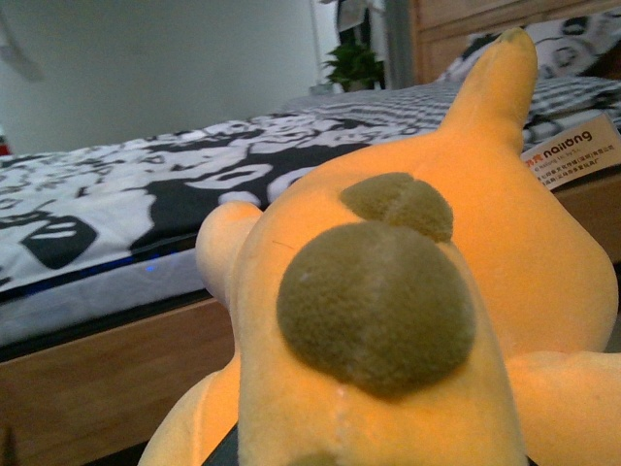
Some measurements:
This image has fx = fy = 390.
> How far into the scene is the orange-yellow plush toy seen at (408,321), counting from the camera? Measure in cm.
6.0 cm.
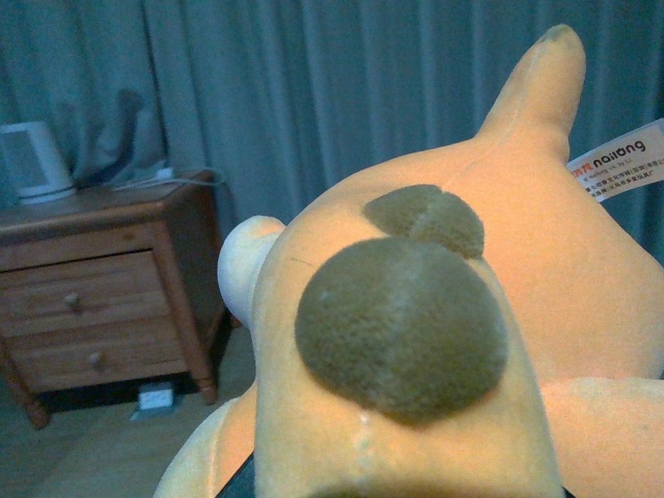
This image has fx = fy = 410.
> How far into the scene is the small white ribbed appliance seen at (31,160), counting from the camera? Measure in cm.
104.5 cm.
